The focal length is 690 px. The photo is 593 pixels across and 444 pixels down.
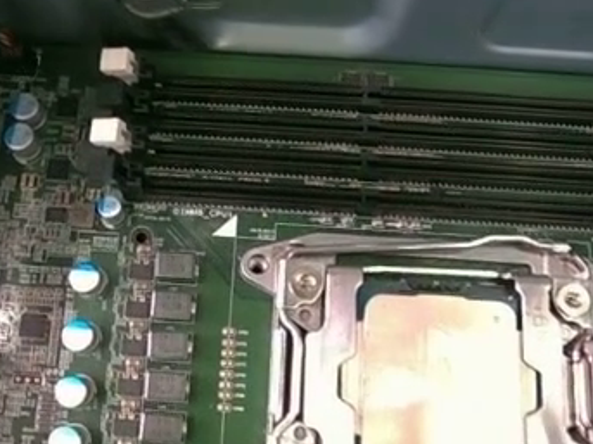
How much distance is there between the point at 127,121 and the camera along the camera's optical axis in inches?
7.06

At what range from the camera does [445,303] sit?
17.8cm

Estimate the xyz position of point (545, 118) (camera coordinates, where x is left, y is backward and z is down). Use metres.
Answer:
(-0.069, -0.199, -0.029)

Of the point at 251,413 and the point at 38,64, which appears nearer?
the point at 251,413

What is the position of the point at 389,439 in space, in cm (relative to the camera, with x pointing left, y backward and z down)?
(-2.2, -16.8, 5.3)

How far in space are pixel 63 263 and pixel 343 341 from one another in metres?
0.077

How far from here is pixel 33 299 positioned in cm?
17.7

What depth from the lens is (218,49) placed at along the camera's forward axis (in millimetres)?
202

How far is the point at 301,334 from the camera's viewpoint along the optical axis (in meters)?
0.176

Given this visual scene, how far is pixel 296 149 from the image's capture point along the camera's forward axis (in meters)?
0.192

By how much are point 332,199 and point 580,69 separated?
0.083 meters

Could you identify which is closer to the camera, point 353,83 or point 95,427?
point 95,427

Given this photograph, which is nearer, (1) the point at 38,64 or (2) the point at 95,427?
(2) the point at 95,427

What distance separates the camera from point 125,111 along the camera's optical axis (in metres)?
0.178

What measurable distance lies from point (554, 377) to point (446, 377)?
1.08 inches

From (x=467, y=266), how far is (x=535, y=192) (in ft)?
0.098

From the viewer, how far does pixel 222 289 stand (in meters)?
0.182

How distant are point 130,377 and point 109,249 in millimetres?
35

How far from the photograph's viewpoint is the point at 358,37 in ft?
0.651

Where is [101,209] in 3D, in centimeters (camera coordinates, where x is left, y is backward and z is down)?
(5.1, -17.6, -0.3)

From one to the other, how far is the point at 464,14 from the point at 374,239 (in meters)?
0.063
